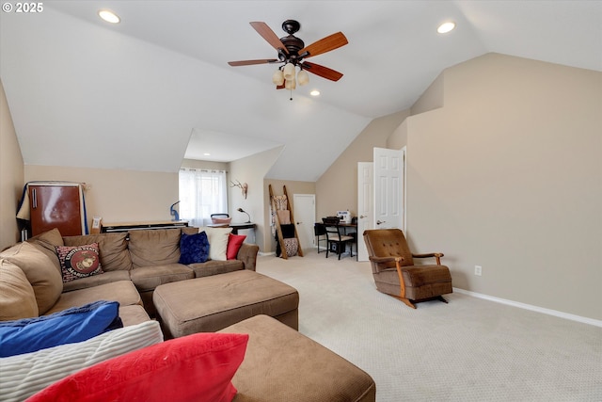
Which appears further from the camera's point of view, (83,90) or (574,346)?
(83,90)

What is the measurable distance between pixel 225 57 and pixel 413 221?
347 cm

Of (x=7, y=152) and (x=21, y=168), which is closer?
(x=7, y=152)

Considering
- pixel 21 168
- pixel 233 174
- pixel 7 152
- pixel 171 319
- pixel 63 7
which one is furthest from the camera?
pixel 233 174

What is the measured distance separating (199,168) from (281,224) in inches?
116

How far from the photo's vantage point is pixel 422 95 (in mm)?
4320

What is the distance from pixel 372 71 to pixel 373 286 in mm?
3039

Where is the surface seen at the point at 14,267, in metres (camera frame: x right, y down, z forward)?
(-1.82, 0.42, 1.60)

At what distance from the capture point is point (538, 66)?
2820mm

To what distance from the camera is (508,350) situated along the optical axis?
6.83ft

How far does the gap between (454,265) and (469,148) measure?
5.19ft

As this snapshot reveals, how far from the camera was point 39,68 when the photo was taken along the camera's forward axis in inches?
107

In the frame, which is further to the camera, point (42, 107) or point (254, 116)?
point (254, 116)

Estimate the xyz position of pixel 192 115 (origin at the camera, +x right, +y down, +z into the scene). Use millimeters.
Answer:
(-1657, -1306, 3838)

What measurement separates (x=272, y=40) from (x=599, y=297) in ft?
13.1

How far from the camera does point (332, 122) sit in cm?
516

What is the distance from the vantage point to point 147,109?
138 inches

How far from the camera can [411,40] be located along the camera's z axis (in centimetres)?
282

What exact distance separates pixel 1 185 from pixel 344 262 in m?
4.93

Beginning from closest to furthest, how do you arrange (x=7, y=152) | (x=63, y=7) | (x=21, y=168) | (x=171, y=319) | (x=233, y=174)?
(x=171, y=319), (x=63, y=7), (x=7, y=152), (x=21, y=168), (x=233, y=174)

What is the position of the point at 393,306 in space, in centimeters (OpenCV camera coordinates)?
(110, 125, 299)

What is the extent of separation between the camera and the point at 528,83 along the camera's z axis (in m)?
2.89

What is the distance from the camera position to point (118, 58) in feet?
9.39
